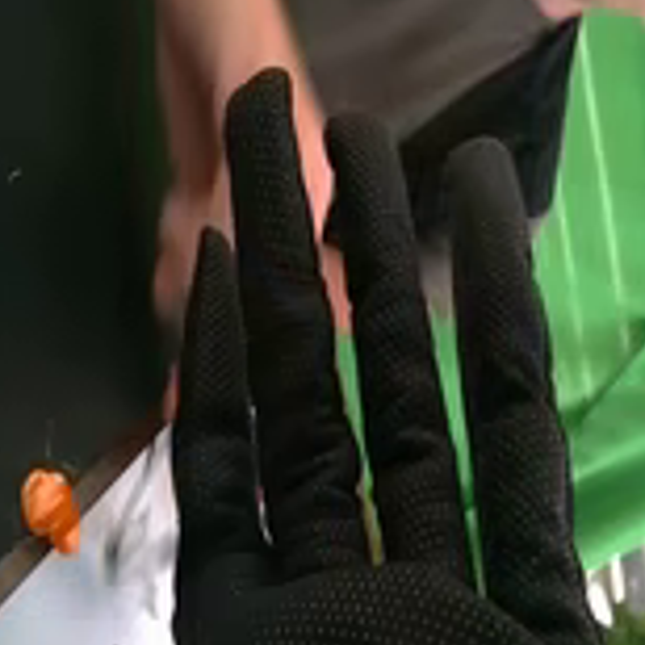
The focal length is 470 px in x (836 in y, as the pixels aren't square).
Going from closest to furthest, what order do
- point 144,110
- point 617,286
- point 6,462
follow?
point 6,462 < point 144,110 < point 617,286

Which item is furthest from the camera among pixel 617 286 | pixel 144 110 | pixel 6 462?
pixel 617 286

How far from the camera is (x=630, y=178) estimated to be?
126.0 cm

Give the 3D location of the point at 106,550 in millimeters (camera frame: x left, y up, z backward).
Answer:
(86, -52, -201)

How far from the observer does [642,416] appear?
1285 mm

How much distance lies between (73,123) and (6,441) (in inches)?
3.68

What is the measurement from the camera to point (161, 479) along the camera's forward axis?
237 millimetres

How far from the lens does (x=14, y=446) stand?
17.6 cm

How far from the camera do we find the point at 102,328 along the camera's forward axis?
222 millimetres

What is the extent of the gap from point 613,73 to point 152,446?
1.431m

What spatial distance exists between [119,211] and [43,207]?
42 mm

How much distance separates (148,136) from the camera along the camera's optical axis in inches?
11.10

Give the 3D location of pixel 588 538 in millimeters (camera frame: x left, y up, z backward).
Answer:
(-814, -372, -1343)

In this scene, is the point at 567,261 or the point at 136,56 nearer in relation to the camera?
the point at 136,56

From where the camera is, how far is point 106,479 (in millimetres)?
208

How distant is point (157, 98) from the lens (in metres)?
0.296

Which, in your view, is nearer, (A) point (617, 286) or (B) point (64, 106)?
(B) point (64, 106)

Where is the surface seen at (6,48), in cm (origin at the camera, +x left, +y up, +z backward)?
(12.4, 6.1, -20.6)

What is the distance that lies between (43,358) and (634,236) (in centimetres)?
147.8

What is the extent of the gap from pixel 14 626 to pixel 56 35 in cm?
14.7

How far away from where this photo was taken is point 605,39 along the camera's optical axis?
1255mm

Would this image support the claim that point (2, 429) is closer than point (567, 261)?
Yes

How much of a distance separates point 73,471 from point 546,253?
1368 mm
